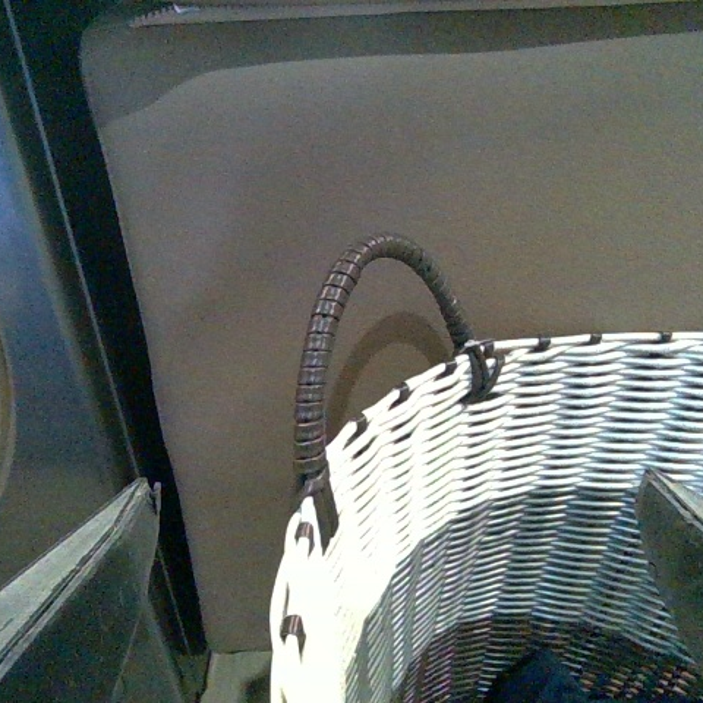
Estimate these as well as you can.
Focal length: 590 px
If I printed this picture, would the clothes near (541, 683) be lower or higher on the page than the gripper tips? lower
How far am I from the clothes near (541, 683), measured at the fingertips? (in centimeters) around 43.5 cm
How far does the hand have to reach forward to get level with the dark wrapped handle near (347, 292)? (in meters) around 0.146 m
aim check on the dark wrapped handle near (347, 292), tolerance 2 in yep
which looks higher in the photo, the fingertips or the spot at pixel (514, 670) the fingertips
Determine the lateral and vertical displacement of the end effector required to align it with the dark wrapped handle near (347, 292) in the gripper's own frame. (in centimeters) 0.3 cm left and 2.7 cm down
